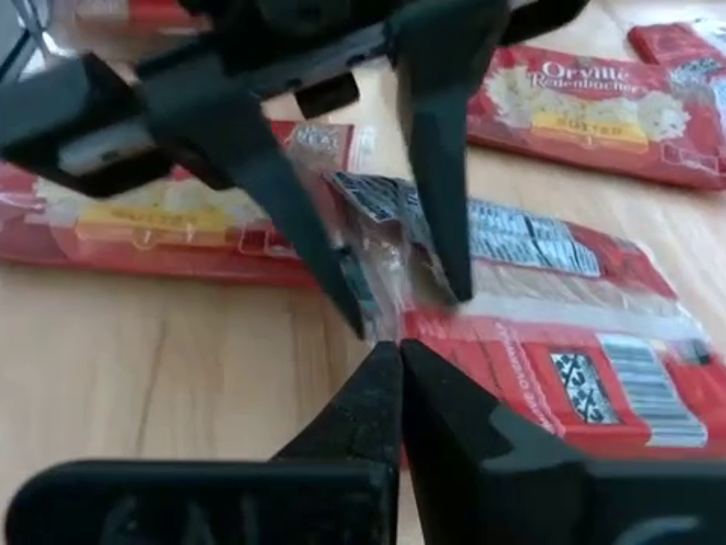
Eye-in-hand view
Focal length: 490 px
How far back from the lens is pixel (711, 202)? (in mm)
258 mm
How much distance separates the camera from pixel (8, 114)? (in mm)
128 mm
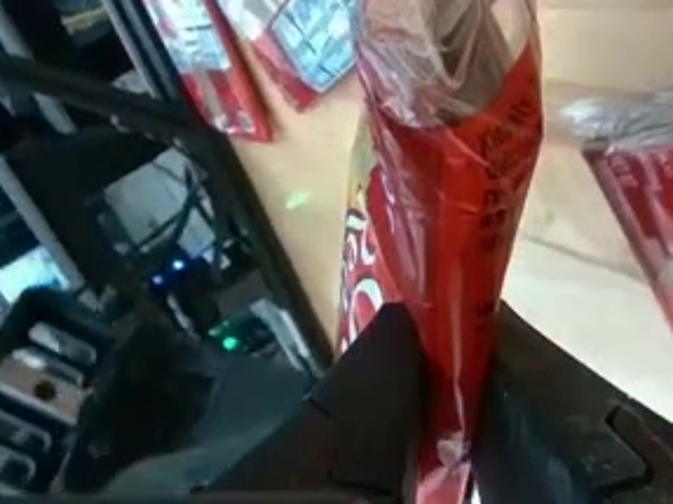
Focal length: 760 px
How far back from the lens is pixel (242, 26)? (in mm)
388 mm
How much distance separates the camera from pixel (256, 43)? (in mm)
388 mm
